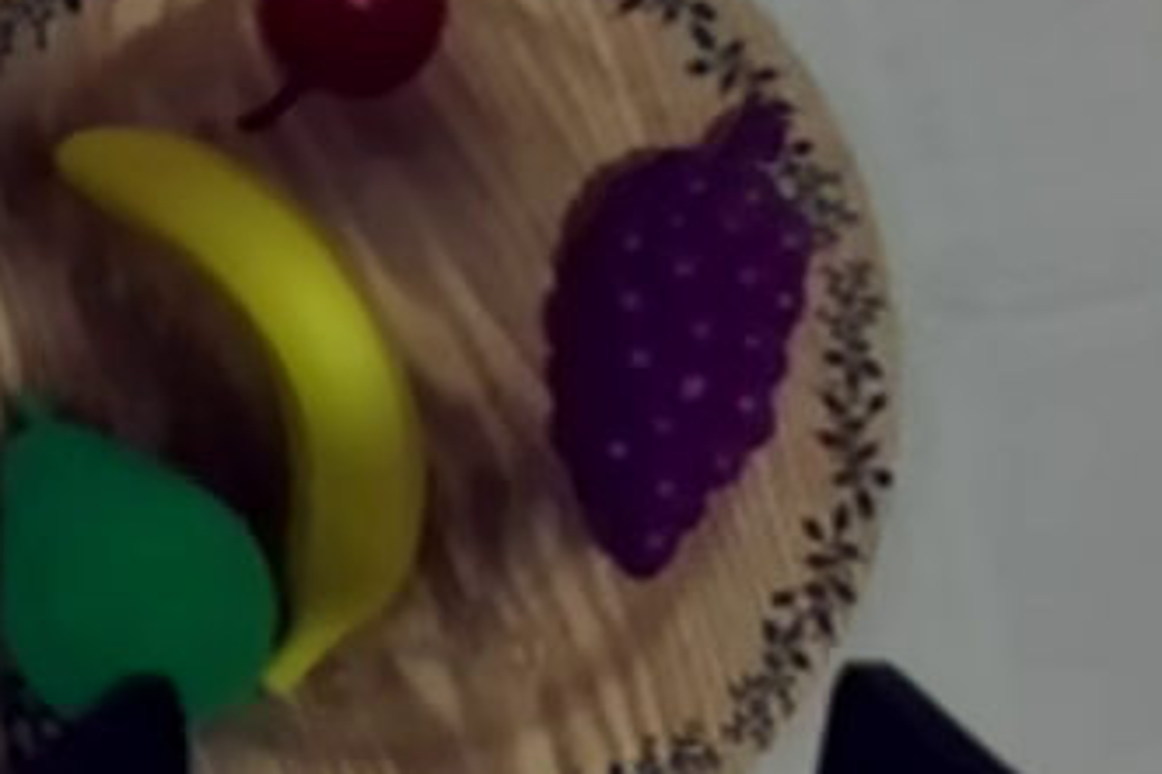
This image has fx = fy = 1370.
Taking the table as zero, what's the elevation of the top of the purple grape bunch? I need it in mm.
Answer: 49
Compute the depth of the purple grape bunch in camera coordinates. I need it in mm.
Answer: 336
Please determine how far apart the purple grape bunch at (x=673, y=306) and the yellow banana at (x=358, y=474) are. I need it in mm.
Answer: 88
